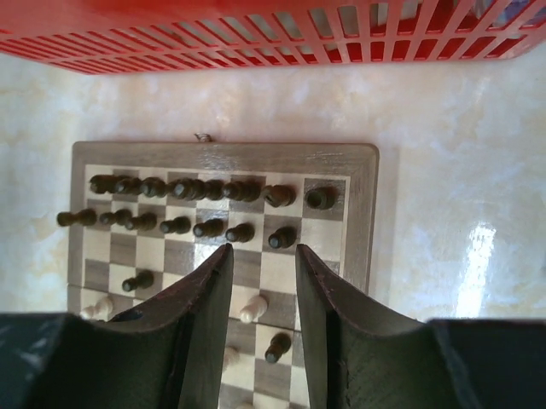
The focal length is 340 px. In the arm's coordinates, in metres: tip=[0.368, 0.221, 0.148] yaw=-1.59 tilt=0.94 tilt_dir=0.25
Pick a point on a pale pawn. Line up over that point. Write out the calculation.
Pale pawn: pixel (257, 307)
Going straight down, the gripper lands at: (314, 237)
Offset right in the image: about -0.040 m
Offset up in the image: about -0.053 m
Image right, in the arm's axes = (cos(yaw), sin(yaw)) = (cos(-1.59), sin(-1.59)) = (-0.019, -1.000)
Image up, in the arm's axes = (-sin(yaw), cos(yaw)) = (1.000, -0.019)
Move = offset right * image right + offset up * image up = -0.040 * (-0.019, -1.000) + (-0.053) * (1.000, -0.019) = (-0.052, 0.041) m
Target = tip + move = (0.368, 0.221) + (-0.052, 0.041) = (0.316, 0.262) m
Distance to move = sqrt((-0.052)^2 + 0.041^2) = 0.066 m
Lined up already (within 0.02 m)? 0.066 >= 0.02, so no
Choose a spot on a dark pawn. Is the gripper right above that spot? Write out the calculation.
Dark pawn: pixel (281, 342)
Going straight down, the gripper lands at: (314, 237)
Offset right in the image: about -0.022 m
Offset up in the image: about -0.079 m
Image right, in the arm's axes = (cos(yaw), sin(yaw)) = (cos(-1.59), sin(-1.59)) = (-0.019, -1.000)
Image up, in the arm's axes = (-sin(yaw), cos(yaw)) = (1.000, -0.019)
Move = offset right * image right + offset up * image up = -0.022 * (-0.019, -1.000) + (-0.079) * (1.000, -0.019) = (-0.079, 0.024) m
Target = tip + move = (0.368, 0.221) + (-0.079, 0.024) = (0.289, 0.245) m
Distance to move = sqrt((-0.079)^2 + 0.024^2) = 0.083 m
Lined up (within 0.02 m)? 0.083 >= 0.02, so no
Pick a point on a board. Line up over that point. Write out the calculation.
Board: pixel (107, 256)
Going straight down, the gripper lands at: (314, 237)
Offset right in the image: about -0.200 m
Offset up in the image: about -0.025 m
Image right, in the arm's axes = (cos(yaw), sin(yaw)) = (cos(-1.59), sin(-1.59)) = (-0.019, -1.000)
Image up, in the arm's axes = (-sin(yaw), cos(yaw)) = (1.000, -0.019)
Move = offset right * image right + offset up * image up = -0.200 * (-0.019, -1.000) + (-0.025) * (1.000, -0.019) = (-0.021, 0.200) m
Target = tip + move = (0.368, 0.221) + (-0.021, 0.200) = (0.347, 0.421) m
Distance to move = sqrt((-0.021)^2 + 0.200^2) = 0.201 m
Lined up already (within 0.02 m)? 0.201 >= 0.02, so no
